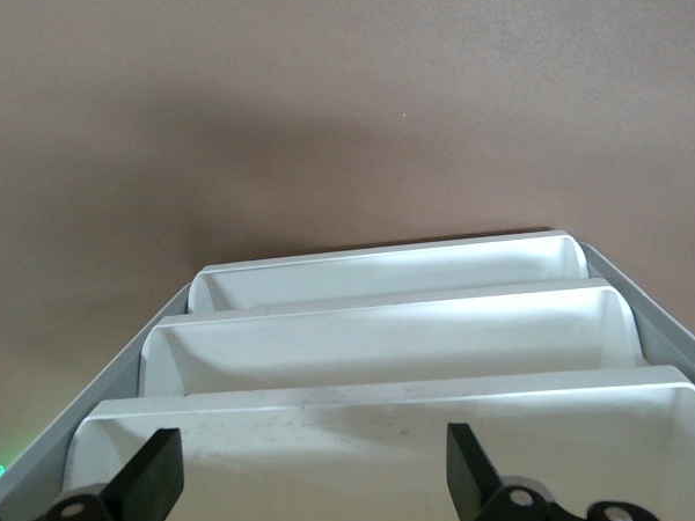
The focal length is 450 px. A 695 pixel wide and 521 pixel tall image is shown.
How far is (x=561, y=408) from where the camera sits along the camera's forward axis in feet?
0.544

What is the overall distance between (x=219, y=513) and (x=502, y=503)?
0.156m

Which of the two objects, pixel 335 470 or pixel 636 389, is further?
pixel 335 470

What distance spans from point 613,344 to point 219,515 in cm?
20.7

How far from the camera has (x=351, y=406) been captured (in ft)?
0.580

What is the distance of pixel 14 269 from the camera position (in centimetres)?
34.8

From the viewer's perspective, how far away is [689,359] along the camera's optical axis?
0.174 m

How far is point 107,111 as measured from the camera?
29.2 cm

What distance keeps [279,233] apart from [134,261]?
0.116 m

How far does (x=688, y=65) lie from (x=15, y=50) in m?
0.403

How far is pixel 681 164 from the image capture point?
27.5 centimetres

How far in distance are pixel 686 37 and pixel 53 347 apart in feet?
1.633

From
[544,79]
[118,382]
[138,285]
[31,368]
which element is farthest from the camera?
[31,368]

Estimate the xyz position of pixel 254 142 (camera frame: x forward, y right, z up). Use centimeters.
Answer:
(29.3, -6.1, 7.7)

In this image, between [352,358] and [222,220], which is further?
[222,220]

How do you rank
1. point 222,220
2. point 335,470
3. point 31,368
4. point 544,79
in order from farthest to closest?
point 31,368
point 222,220
point 544,79
point 335,470

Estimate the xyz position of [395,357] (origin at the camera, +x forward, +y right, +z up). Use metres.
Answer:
(0.248, 0.027, -0.053)

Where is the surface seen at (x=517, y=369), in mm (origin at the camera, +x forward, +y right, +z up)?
(242, 92, -59)

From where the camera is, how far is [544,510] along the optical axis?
0.326 ft

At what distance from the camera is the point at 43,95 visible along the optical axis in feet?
0.956

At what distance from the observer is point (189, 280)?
34.0cm

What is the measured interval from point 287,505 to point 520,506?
0.134 m

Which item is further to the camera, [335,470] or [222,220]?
[222,220]
